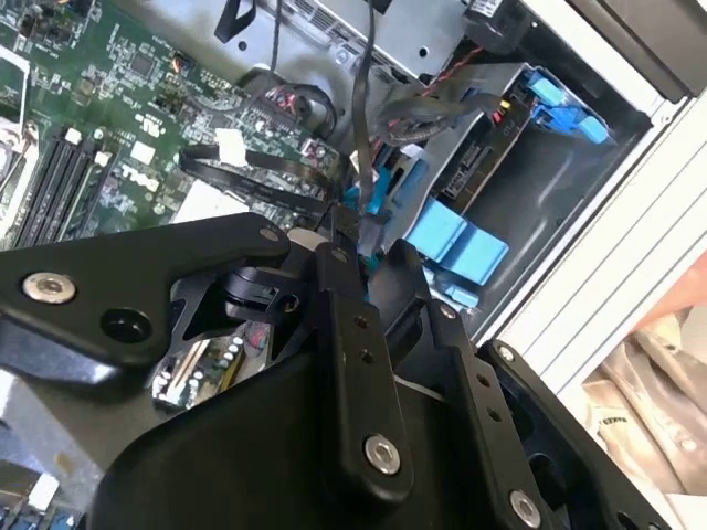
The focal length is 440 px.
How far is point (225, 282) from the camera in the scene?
101mm

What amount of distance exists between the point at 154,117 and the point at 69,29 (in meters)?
0.068

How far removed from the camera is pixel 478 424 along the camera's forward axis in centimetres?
7.9

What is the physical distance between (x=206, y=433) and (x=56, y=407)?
0.021 meters

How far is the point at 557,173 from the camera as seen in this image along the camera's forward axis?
0.826ft

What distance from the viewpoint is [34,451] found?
6.2 cm

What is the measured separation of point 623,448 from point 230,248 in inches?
26.43

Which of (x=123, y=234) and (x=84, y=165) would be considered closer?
(x=123, y=234)

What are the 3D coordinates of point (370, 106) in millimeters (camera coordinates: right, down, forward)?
(14, -120, 331)

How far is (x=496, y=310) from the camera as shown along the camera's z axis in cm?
23.8

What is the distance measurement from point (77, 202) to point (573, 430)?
320 mm

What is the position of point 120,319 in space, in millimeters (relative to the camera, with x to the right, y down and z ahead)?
(-36, 9, 68)

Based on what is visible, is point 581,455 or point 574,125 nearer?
point 581,455

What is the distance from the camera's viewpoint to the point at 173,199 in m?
0.322

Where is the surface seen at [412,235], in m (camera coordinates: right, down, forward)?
(0.030, -0.014, 0.219)

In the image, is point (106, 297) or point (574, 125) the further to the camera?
point (574, 125)

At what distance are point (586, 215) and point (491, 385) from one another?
6.27 inches

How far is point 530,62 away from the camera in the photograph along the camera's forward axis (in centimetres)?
20.5

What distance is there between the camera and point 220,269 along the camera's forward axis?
0.303 ft

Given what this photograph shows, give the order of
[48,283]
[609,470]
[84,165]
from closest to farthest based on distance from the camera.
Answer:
[48,283] → [609,470] → [84,165]

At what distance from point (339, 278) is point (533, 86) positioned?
14.8cm

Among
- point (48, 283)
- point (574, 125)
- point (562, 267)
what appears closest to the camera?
point (48, 283)

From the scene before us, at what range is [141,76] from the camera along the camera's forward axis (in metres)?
0.288
